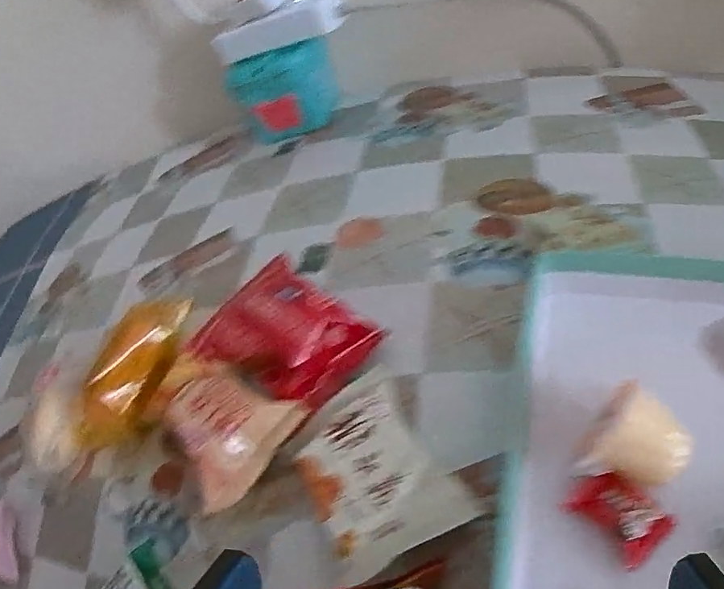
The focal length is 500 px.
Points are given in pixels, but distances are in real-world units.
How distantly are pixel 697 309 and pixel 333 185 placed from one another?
0.877 ft

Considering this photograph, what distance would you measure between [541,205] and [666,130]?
14.5cm

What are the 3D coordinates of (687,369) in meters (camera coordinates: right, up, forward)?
(0.152, -0.029, 0.196)

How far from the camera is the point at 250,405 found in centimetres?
21.9

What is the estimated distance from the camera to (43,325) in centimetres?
41.4

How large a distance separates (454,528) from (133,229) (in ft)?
1.353

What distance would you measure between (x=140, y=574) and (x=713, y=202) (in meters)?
0.396

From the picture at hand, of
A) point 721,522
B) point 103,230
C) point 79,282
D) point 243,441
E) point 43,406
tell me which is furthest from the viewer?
point 103,230

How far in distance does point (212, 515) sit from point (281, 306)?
0.111m

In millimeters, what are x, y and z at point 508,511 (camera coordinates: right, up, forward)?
(51, -76, 157)

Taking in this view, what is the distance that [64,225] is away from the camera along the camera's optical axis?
0.545 meters

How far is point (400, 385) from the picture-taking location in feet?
0.795

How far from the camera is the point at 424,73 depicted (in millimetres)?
459

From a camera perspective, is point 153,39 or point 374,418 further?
point 153,39

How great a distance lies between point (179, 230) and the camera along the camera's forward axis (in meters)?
0.415

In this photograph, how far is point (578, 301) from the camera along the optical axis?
0.780ft

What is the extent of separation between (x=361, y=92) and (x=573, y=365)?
14.71 inches

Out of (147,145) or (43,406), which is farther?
(147,145)

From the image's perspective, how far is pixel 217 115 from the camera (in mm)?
523

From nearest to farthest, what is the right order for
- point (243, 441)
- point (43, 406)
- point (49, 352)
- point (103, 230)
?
point (243, 441) < point (43, 406) < point (49, 352) < point (103, 230)

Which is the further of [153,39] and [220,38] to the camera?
[153,39]

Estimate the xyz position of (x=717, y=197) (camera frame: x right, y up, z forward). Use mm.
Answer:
(226, 78, 263)

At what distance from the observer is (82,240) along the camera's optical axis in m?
0.491
